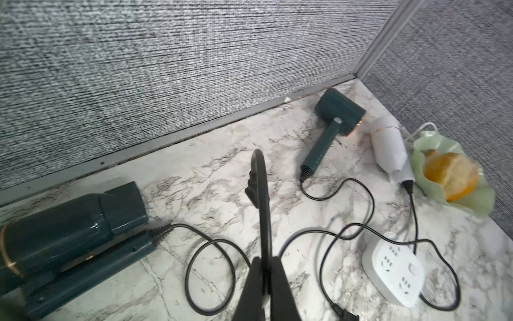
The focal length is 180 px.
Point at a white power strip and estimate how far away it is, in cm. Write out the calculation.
Pixel: (392, 266)
Edge pixels: (362, 260), (423, 283)
Apparent size = √((423 - 362)² + (283 - 260)²) = 65 px
True size ≈ 11.2 cm
Distance = focal length × true size / apparent size = 180 × 11.2 / 65 = 31.0 cm
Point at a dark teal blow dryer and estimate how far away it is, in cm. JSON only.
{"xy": [342, 114], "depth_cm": 43.0}
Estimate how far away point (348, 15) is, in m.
0.435
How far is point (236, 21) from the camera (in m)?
0.289
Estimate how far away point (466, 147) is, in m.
0.539
